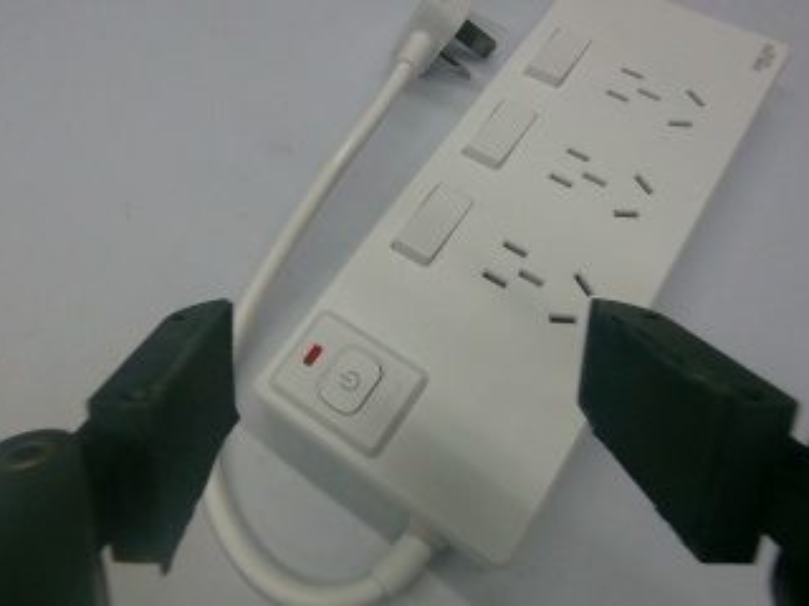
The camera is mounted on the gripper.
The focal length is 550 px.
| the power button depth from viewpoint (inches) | 6.2 |
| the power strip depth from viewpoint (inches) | 6.8 |
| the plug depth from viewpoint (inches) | 8.4 |
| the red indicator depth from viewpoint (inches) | 6.3 |
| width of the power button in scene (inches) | 0.7 |
